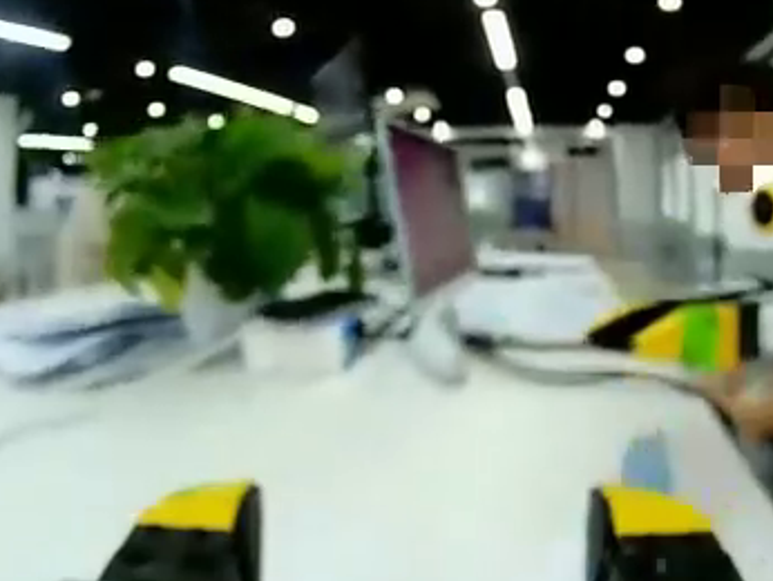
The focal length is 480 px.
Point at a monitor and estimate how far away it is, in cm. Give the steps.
Location: (421, 166)
Edges: (415, 133), (443, 285)
Apparent size = √((443 - 415)² + (285 - 133)²) = 155 px
Physical size ≈ 21.0 cm
Distance from the camera = focal length × physical size / apparent size = 480 × 21.0 / 155 = 65.0 cm
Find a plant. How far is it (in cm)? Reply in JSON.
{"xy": [235, 199], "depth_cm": 40.5}
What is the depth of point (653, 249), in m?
5.136
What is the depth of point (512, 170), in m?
5.552
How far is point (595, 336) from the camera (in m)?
0.216
